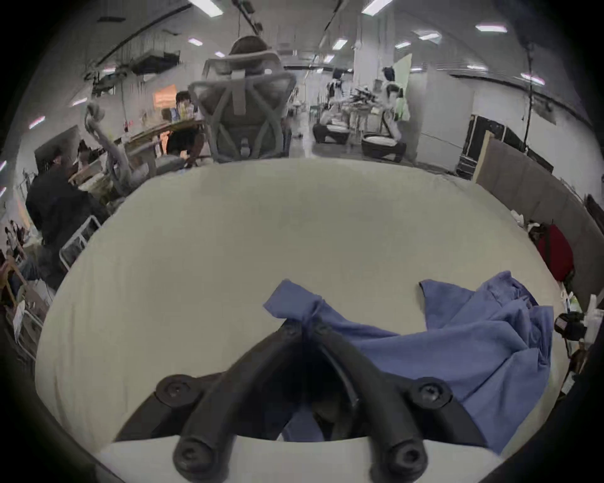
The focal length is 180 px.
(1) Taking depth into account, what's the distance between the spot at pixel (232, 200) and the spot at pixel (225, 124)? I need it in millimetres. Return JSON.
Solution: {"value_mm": 645}
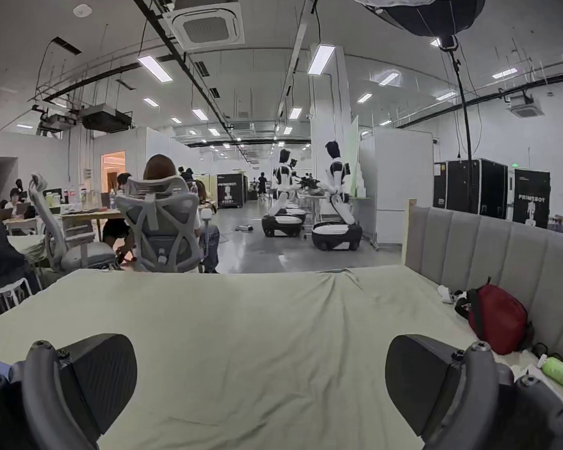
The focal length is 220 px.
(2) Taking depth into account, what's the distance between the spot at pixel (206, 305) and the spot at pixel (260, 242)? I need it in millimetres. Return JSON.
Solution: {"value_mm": 2796}
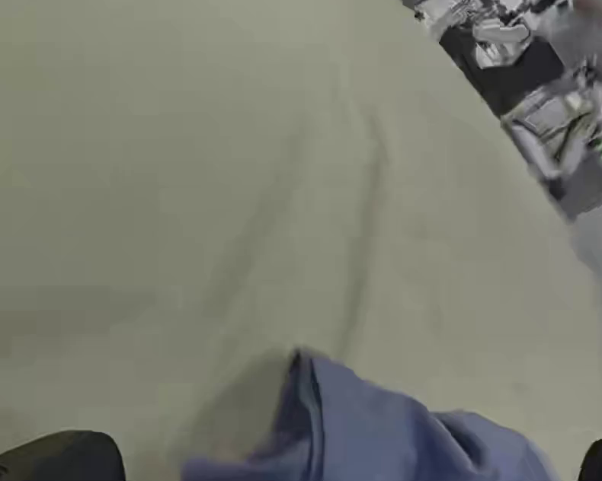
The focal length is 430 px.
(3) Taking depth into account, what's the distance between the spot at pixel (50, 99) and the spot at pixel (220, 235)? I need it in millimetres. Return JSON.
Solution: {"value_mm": 99}
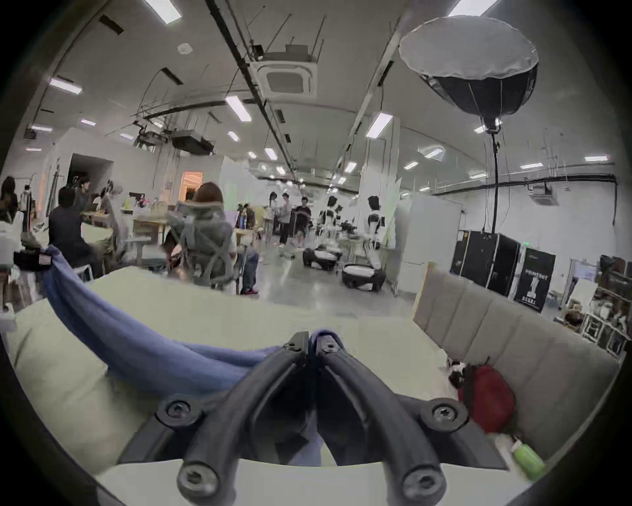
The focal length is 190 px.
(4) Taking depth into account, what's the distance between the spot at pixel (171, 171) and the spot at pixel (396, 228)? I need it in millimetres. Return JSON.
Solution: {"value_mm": 7905}
